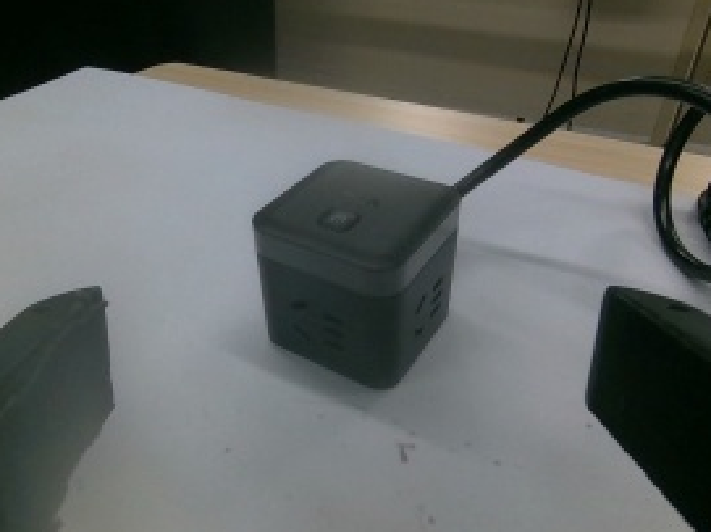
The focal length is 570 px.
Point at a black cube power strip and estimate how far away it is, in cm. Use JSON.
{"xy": [358, 229], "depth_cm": 19.0}
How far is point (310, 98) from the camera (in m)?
0.50
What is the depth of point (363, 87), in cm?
155.6
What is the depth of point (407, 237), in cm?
18.5
